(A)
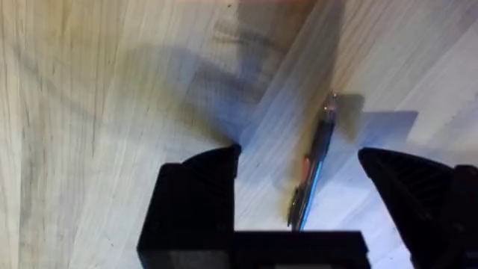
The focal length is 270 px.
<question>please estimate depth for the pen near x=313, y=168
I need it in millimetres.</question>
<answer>Its depth is about 211 mm.</answer>
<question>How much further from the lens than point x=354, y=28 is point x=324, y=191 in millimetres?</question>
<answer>Estimated 78 mm.</answer>
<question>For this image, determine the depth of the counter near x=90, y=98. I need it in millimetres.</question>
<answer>It's 175 mm away.</answer>
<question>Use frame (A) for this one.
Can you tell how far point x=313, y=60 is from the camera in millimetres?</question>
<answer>It's roughly 168 mm from the lens.</answer>
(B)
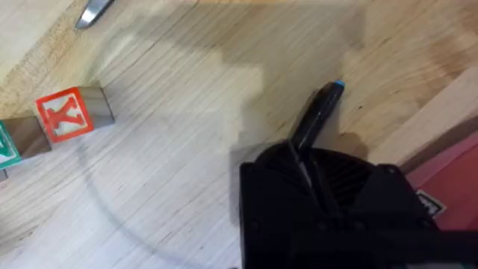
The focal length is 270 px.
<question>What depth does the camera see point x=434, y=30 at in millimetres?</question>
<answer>Around 197 mm.</answer>
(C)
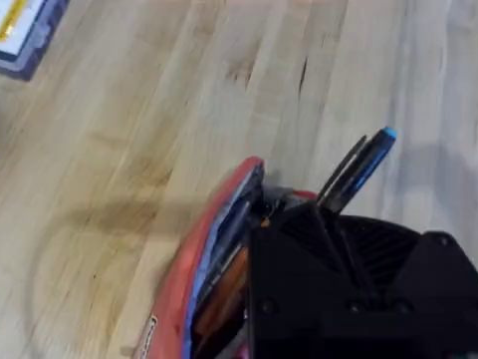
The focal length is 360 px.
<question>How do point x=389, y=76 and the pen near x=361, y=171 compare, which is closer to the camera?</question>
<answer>The pen near x=361, y=171 sits closer.</answer>
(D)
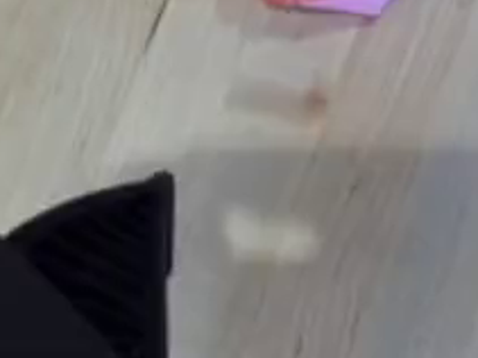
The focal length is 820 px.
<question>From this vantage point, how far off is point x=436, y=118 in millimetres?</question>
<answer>It's 377 mm away.</answer>
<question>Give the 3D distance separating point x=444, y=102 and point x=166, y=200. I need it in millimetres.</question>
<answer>I get 227 mm.</answer>
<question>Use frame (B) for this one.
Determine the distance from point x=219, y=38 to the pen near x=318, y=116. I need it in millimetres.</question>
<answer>Just about 89 mm.</answer>
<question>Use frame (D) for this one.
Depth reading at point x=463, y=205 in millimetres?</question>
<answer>Roughly 371 mm.</answer>
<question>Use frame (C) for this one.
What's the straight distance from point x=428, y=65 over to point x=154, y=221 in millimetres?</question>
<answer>It's about 391 mm.</answer>
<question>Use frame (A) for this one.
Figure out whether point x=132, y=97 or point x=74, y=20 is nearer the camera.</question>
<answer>Point x=74, y=20, I think.</answer>
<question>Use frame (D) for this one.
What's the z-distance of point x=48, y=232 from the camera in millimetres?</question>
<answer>The camera is 166 mm from point x=48, y=232.</answer>
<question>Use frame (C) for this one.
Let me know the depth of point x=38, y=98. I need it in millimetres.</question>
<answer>I'd estimate 360 mm.</answer>
